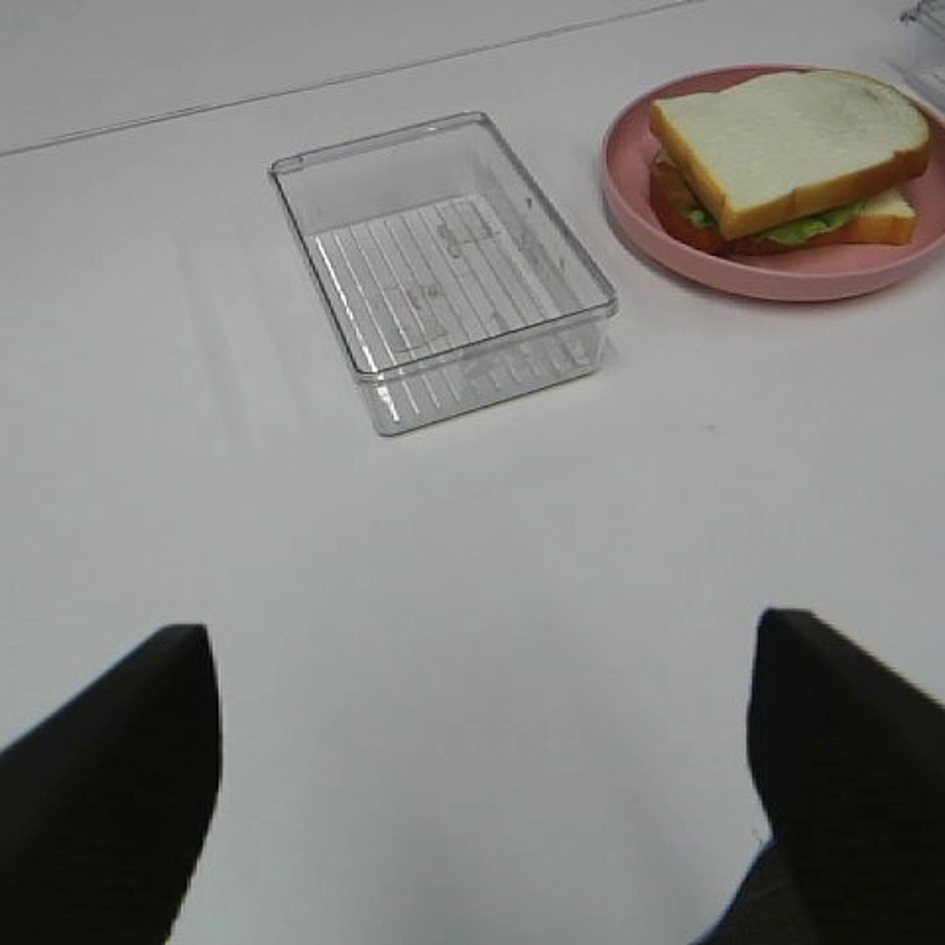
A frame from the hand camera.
Input: Does the bread slice @ (776, 148) fit in 0.1 m of space side to side?
Output: No.
Input: What is the direct line distance between the bread slice @ (776, 148) and the plate @ (819, 274), in m?
Output: 0.078 m.
Input: What's the depth of the bread slice @ (776, 148) in this frame, in m?
Output: 0.530 m.
